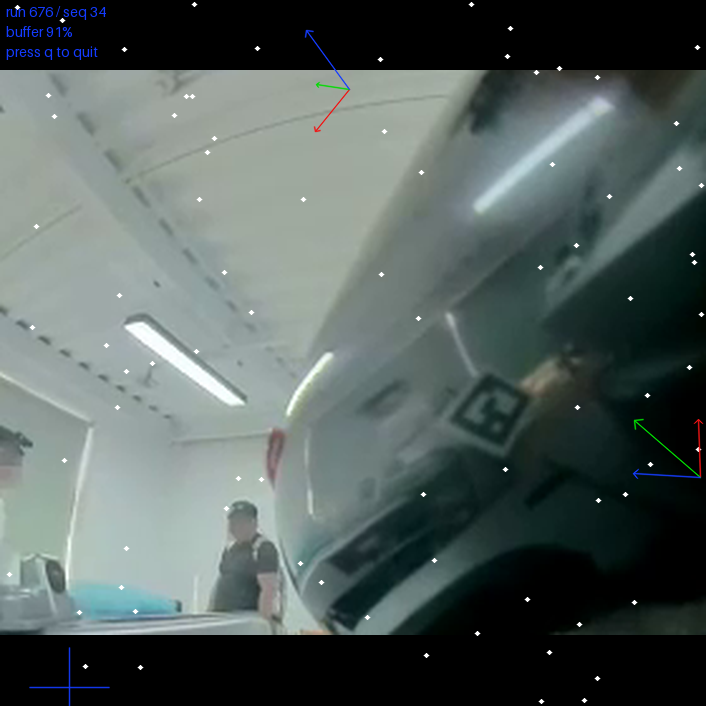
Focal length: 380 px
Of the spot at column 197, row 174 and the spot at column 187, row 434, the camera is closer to the spot at column 197, row 174.
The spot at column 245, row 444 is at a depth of 4.40 metres.
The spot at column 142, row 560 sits 3.74 metres from the camera.
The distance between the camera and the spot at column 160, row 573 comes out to 3.86 metres.
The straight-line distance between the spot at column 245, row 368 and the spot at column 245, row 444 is 1.21 metres.
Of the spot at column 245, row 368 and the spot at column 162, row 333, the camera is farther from the spot at column 245, row 368.
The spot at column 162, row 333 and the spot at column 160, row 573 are 2.94 metres apart.
